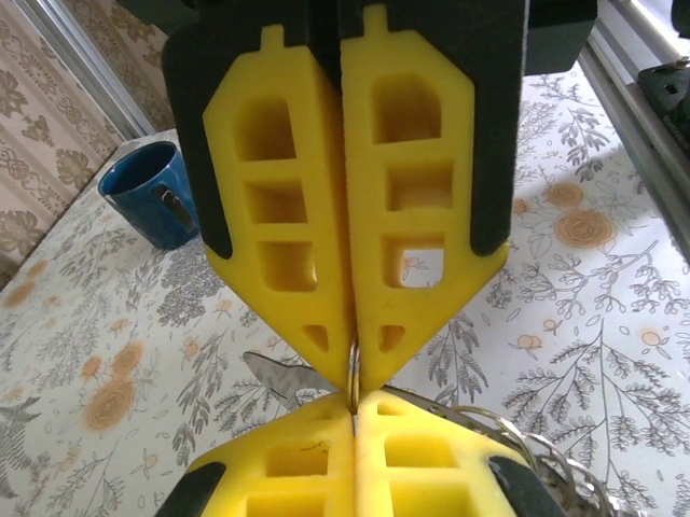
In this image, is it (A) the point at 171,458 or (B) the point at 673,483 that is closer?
(B) the point at 673,483

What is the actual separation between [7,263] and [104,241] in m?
0.150

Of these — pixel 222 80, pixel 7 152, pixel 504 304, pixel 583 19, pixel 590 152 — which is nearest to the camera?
pixel 222 80

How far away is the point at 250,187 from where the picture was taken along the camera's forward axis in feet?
0.240

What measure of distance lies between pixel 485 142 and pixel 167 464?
315 millimetres

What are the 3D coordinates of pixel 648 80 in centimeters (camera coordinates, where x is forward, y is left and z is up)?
(39.1, -28.2, 16.9)

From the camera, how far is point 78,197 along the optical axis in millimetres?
660

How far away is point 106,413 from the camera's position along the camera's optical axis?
338 millimetres

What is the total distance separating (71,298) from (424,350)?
0.401 m

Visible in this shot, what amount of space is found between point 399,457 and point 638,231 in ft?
0.998

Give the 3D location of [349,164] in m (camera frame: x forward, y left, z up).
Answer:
(0.067, 0.000, 0.015)

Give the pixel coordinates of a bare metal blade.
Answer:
(280,377)

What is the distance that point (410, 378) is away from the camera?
0.909 feet

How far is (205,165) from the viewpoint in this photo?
0.072 meters

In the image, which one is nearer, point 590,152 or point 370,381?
point 370,381

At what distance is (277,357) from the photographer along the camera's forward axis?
323 mm

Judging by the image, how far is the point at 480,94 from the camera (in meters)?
0.059

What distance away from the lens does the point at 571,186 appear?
344 mm
